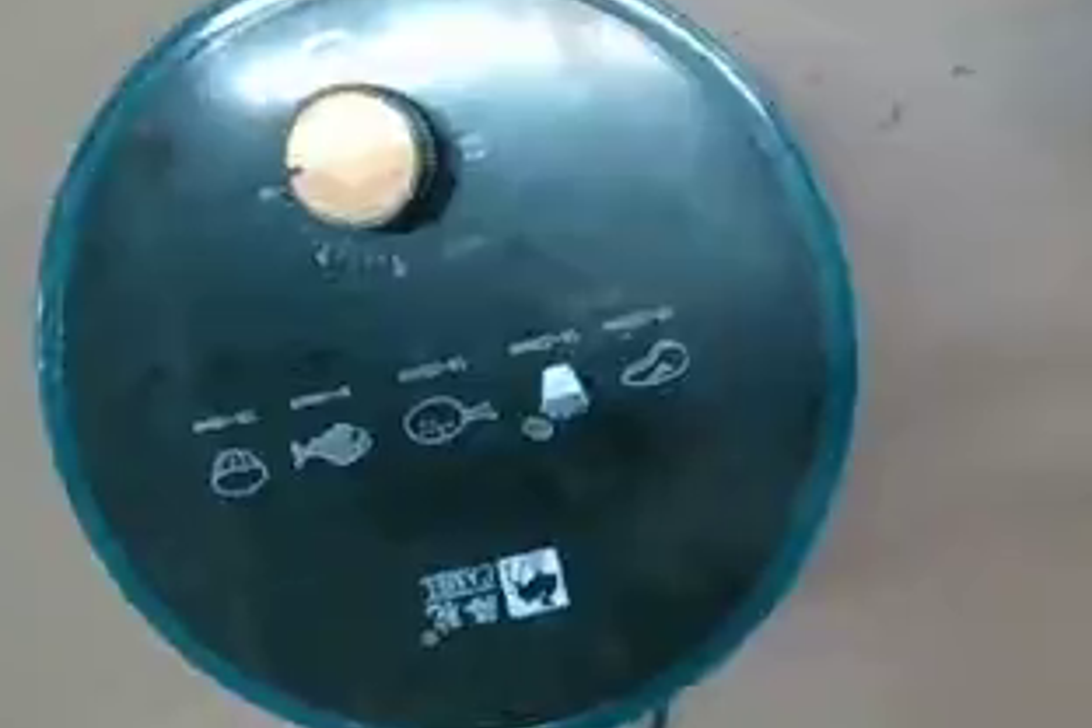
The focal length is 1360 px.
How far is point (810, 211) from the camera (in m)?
0.334
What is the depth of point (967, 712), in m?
0.618
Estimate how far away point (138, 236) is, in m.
0.339
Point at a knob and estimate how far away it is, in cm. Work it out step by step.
Position in the image: (355, 159)
Opposite edges: (284, 149), (423, 168)
Apparent size = √((423 − 284)² + (168 − 149)²) = 140 px
Real size ≈ 3.3 cm
Distance = focal length × real size / apparent size = 1360 × 3.3 / 140 = 32.1 cm
